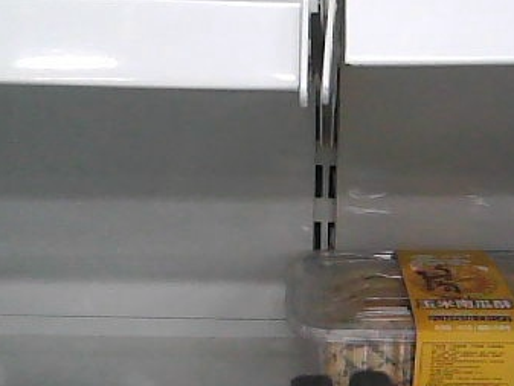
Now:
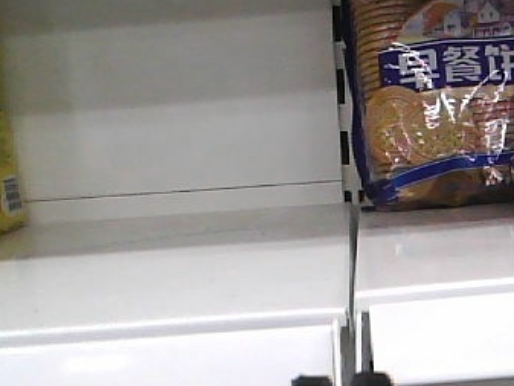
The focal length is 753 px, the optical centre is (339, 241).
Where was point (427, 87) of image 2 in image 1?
out of view
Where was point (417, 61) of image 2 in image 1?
out of view
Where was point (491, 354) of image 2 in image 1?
[480, 42]
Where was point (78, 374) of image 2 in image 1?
[3, 34]
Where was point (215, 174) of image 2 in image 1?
out of view
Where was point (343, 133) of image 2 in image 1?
out of view
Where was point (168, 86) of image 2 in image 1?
out of view
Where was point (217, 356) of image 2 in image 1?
[166, 27]
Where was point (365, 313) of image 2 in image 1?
out of view
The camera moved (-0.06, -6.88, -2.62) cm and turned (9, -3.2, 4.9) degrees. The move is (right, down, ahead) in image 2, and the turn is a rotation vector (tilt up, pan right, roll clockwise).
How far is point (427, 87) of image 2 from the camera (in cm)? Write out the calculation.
Same point in image 1: out of view, so can't triangulate
Depth ≈ 51.3 cm
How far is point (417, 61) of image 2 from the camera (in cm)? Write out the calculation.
Same point in image 1: out of view, so can't triangulate
Depth ≈ 51.7 cm
